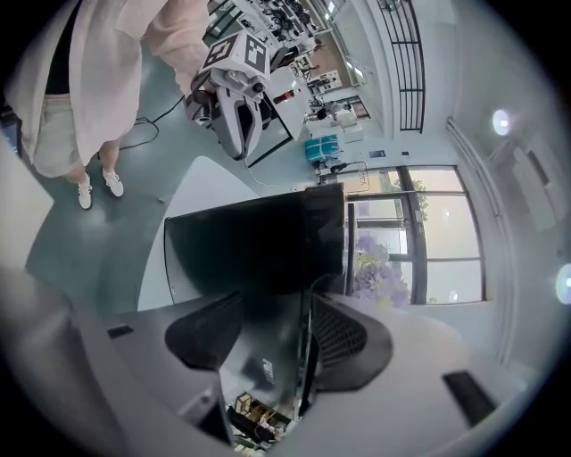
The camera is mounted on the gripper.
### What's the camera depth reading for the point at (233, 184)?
~1.9 feet

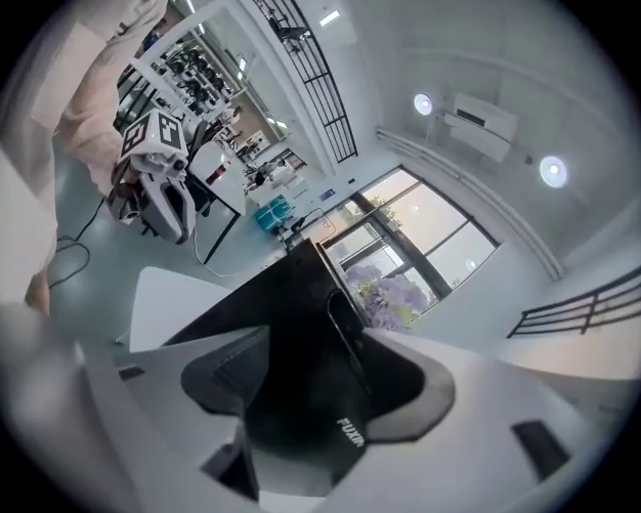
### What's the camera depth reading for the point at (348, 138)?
~12.7 feet

